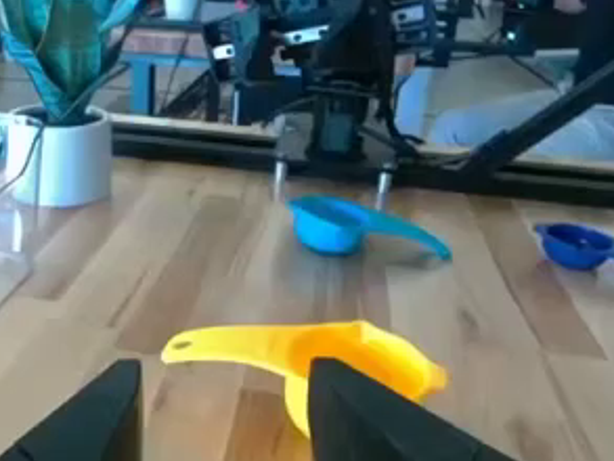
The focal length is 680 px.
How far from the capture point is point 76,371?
14.51 inches

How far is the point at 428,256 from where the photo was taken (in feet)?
1.928

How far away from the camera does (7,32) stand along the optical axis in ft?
1.784

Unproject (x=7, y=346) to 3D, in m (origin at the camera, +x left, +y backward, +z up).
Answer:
(0.180, -0.382, -0.070)

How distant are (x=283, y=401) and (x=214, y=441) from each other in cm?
5.3

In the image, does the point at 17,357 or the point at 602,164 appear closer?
the point at 17,357

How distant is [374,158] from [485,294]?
25.4 centimetres

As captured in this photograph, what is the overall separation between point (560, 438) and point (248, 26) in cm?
37.1

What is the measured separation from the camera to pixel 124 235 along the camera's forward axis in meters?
0.551

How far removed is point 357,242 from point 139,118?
1.257 ft

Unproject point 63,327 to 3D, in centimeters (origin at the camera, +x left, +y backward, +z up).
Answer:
(15.3, -40.9, -6.1)

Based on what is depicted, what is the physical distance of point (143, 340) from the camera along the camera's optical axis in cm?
40.9

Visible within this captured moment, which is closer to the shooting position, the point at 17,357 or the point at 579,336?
the point at 17,357

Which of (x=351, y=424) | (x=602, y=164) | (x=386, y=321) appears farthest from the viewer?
(x=602, y=164)

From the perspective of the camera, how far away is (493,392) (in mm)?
413

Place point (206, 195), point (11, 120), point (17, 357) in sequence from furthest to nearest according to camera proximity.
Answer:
point (206, 195), point (11, 120), point (17, 357)

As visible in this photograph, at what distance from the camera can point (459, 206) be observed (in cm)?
70.9

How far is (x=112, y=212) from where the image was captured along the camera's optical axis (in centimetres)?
59.7

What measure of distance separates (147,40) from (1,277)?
136.8 cm

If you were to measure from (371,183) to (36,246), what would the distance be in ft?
1.193

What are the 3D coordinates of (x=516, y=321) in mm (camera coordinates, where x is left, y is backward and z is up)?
(-140, -499, -64)

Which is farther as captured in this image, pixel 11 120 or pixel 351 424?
pixel 11 120

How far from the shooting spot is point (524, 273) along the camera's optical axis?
579mm
